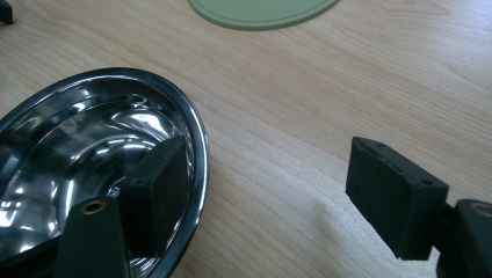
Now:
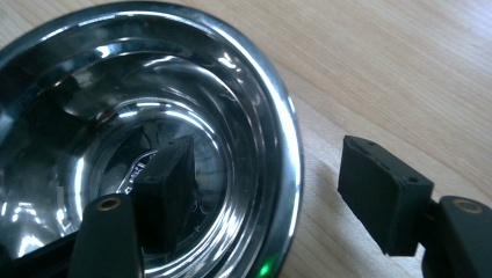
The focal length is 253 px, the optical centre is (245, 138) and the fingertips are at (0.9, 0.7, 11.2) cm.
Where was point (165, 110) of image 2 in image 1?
[128, 144]
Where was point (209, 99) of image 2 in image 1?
[162, 132]
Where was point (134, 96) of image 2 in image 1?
[109, 136]
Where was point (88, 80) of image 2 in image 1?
[73, 128]
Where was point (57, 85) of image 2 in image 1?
[49, 133]
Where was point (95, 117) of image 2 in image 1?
[78, 154]
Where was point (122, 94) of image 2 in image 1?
[100, 136]
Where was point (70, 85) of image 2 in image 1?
[58, 132]
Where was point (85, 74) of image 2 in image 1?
[70, 124]
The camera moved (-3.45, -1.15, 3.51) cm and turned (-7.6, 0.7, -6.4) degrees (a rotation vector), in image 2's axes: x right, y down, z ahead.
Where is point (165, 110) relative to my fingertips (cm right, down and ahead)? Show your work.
In image 1: (128, 144)
Lens distortion: small
Without the rotation = (128, 144) rotated by (7.6, -0.7, 6.4) degrees = (125, 97)
Shift in x = 125 − 165 = -40 px
Pixels from centre = 125 − 245 = -120 px
Depth = (focal length × move right − pixels from centre × move ahead) ÷ shift = (253 × (-3.45) − (-120) × 3.51) ÷ (-40) = (-872.85 − (-421.2)) ÷ (-40) = -451.65 ÷ (-40) = 11.3 cm
Right of the camera = (x − centre x) × depth ÷ focal length = (165 − 245) × 11.3 ÷ 253 = -3.6 cm
Down from the camera = (y − centre y) × depth ÷ focal length = (110 − 138) × 11.3 ÷ 253 = -1.3 cm
From the fingertips = (right, down, depth) − fingertips = (-3.6, -1.3, 11.3) − (0.9, 0.7, 11.2) = (-4.5, -2.0, 0.1) cm
Is that point where the fingertips would close? maybe
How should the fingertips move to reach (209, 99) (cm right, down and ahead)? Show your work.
In image 1: (162, 132)
Lens distortion: small
Without the rotation = (162, 132) rotated by (7.6, -0.7, 6.4) degrees = (160, 88)
Shift in x = 160 − 209 = -49 px
Pixels from centre = 160 − 245 = -85 px
Depth = (focal length × move right − pixels from centre × move ahead) ÷ shift = (253 × (-3.45) − (-85) × 3.51) ÷ (-49) = (-872.85 − (-298.35)) ÷ (-49) = -574.5 ÷ (-49) = 11.7 cm
Right of the camera = (x − centre x) × depth ÷ focal length = (209 − 245) × 11.7 ÷ 253 = -1.7 cm
Down from the camera = (y − centre y) × depth ÷ focal length = (99 − 138) × 11.7 ÷ 253 = -1.8 cm
From the fingertips = (right, down, depth) − fingertips = (-1.7, -1.8, 11.7) − (0.9, 0.7, 11.2) = (-2.6, -2.5, 0.5) cm
Is that point where the fingertips would close? no
